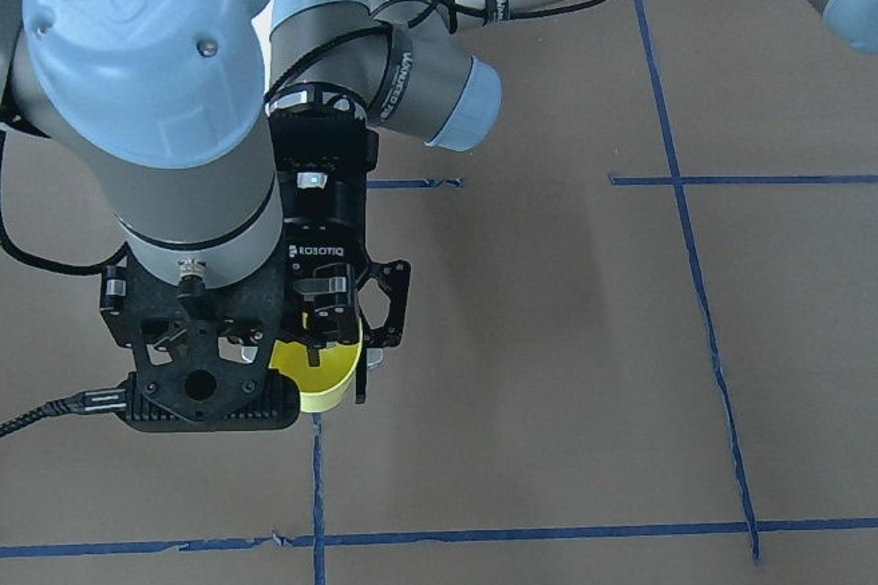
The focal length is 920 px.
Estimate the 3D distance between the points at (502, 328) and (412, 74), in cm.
29.3
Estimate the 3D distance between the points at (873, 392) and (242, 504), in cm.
63.2
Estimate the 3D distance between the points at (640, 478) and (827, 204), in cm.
40.6
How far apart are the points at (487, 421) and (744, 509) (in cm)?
25.4
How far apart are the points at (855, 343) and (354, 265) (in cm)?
57.4
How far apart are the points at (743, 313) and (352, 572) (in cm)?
49.1
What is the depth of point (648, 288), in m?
0.96
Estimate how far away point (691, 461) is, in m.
0.89
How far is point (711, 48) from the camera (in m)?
1.11
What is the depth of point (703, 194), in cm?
101.4
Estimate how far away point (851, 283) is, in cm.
97.5
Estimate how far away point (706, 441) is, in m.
0.89
